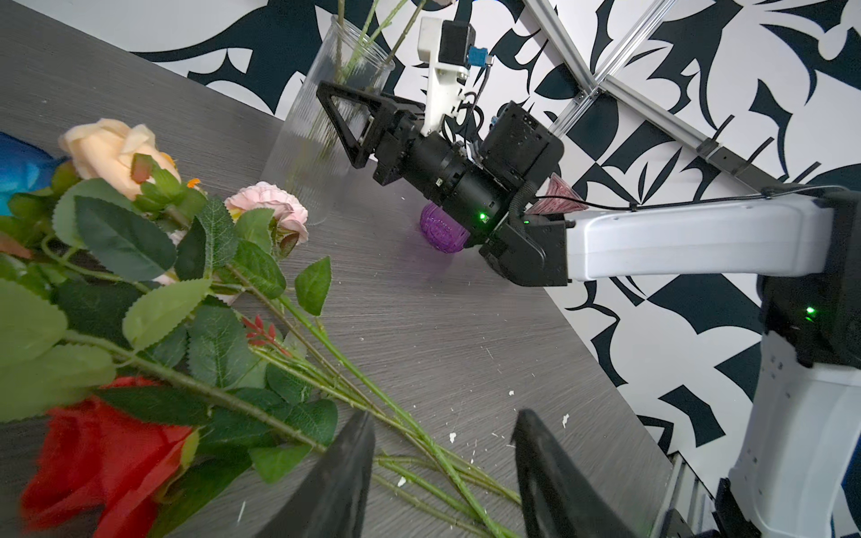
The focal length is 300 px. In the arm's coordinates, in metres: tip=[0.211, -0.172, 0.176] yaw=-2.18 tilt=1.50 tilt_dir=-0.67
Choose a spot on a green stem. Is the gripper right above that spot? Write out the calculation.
Green stem: pixel (369, 383)
Going straight down, the gripper lands: below the picture
Offset right in the picture ≈ 0.025 m
Offset up in the picture ≈ 0.104 m
Picture right, in the arm's axes = (cos(yaw), sin(yaw)) = (cos(-2.18), sin(-2.18)) = (-0.572, -0.820)
Picture up, in the arm's axes = (-sin(yaw), cos(yaw)) = (0.820, -0.572)
Move = offset right × picture right + offset up × picture up = 0.025 × (-0.572, -0.820) + 0.104 × (0.820, -0.572) = (0.071, -0.080) m
Target = tip + move = (0.211, -0.172) + (0.071, -0.080) = (0.282, -0.252) m
Length of the move = √(0.071² + (-0.080)²) = 0.107 m
Lined up (within 0.02 m)? 0.107 ≥ 0.02, so no
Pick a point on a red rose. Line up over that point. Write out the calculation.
Red rose: pixel (109, 458)
Going straight down, the gripper lands: below the picture
Offset right in the picture ≈ -0.086 m
Offset up in the picture ≈ 0.013 m
Picture right, in the arm's axes = (cos(yaw), sin(yaw)) = (cos(-2.18), sin(-2.18)) = (-0.572, -0.820)
Picture up, in the arm's axes = (-sin(yaw), cos(yaw)) = (0.820, -0.572)
Move = offset right × picture right + offset up × picture up = -0.086 × (-0.572, -0.820) + 0.013 × (0.820, -0.572) = (0.060, 0.063) m
Target = tip + move = (0.211, -0.172) + (0.060, 0.063) = (0.271, -0.109) m
Length of the move = √(0.060² + 0.063²) = 0.087 m
Lined up before moving (within 0.02 m)? 0.087 ≥ 0.02, so no
